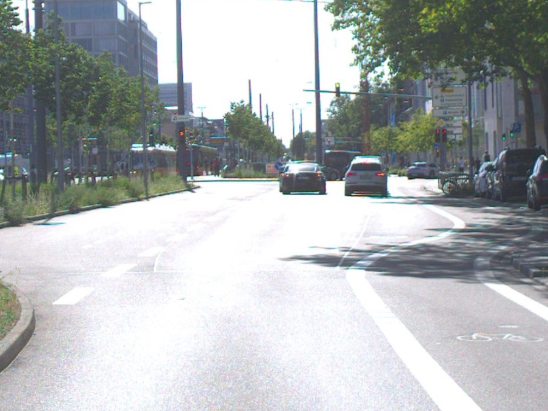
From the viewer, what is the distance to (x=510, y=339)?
61.2 ft

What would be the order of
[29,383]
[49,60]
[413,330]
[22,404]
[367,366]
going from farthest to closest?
[49,60]
[413,330]
[367,366]
[29,383]
[22,404]

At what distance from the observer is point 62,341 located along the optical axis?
18.2 meters

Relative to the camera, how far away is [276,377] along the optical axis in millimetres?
15198

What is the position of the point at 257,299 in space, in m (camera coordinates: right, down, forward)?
(-0.19, 1.07, 24.03)

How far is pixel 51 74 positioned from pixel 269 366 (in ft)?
174

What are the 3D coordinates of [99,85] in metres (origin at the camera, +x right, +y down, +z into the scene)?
(-5.71, -3.90, 67.91)

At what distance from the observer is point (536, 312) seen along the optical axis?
861 inches

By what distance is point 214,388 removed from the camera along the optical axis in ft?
47.4

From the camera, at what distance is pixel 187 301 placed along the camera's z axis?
77.0 feet

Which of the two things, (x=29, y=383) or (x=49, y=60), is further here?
(x=49, y=60)

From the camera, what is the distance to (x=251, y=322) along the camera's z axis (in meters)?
20.5

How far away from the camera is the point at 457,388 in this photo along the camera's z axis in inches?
570

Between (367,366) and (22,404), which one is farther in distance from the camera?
(367,366)

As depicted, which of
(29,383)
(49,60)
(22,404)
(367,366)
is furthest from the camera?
(49,60)

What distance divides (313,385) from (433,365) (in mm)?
1799

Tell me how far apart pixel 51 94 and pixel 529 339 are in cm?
5057

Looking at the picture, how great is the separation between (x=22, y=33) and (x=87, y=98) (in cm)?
1131

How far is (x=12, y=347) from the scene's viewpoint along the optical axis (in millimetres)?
16486

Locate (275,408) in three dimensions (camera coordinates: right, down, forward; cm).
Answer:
(1, 127, 1308)

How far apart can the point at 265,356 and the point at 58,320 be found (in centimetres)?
419

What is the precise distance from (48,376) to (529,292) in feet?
36.2
